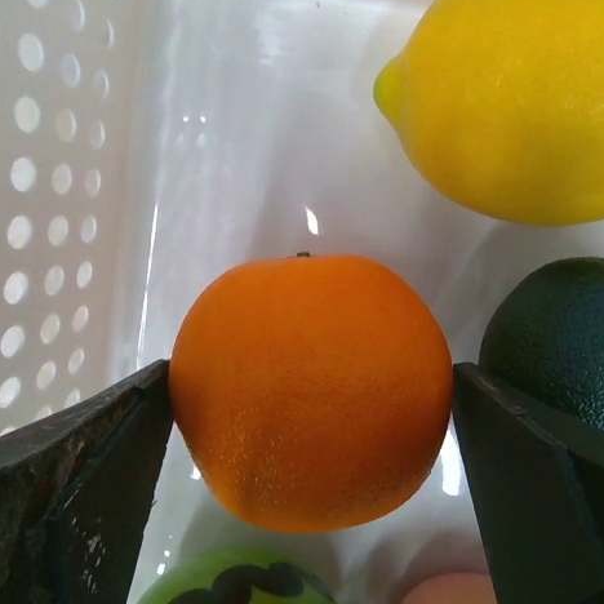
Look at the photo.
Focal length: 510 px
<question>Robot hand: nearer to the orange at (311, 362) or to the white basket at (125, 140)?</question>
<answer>orange</answer>
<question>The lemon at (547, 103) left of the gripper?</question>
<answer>No.</answer>
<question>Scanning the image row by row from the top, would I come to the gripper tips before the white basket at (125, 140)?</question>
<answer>No.</answer>
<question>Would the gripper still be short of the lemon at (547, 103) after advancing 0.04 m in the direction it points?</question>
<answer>No.</answer>
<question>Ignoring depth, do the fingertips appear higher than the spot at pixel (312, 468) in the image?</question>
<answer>Yes.</answer>
